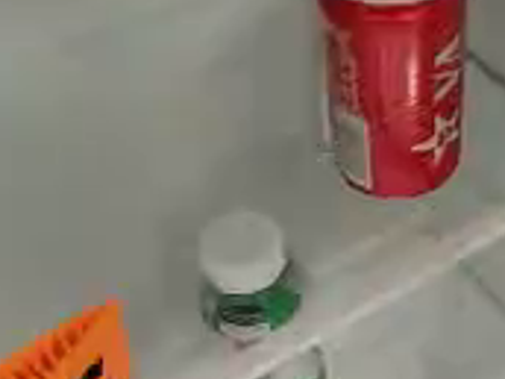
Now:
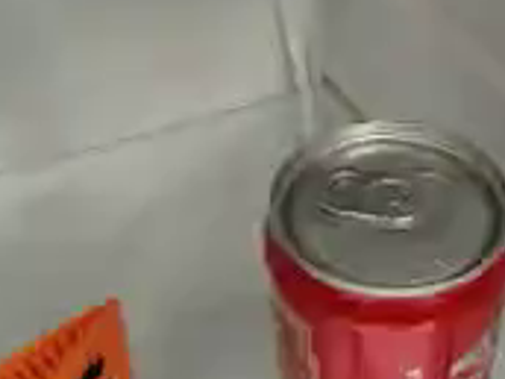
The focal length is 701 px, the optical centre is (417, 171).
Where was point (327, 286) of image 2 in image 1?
[354, 2]
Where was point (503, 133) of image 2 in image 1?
out of view
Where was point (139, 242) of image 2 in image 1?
[197, 90]
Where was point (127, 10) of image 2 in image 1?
out of view
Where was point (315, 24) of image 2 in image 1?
out of view
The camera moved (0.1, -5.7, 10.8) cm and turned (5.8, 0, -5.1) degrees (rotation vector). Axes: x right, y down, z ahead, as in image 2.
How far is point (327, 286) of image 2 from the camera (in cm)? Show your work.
Match in image 1: (354, 2)
Lens distortion: small
With the camera's turn undone = (354, 2) rotated by (-5.8, 0, 5.1) degrees = (367, 71)
Parallax in y = 71 - 286 = -215 px
Pixels from centre = 71 - 171 = -100 px
Depth = (focal length * move down - pixels from centre * move ahead) / parallax = (701 * (-5.7) - (-100) * 10.8) / (-215) = (-3995.7 - (-1080)) / (-215) = -2915.7 / (-215) = 13.6 cm
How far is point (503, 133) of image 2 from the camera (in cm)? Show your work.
Match in image 1: out of view, so can't triangulate
Depth by eye ≈ 24.5 cm
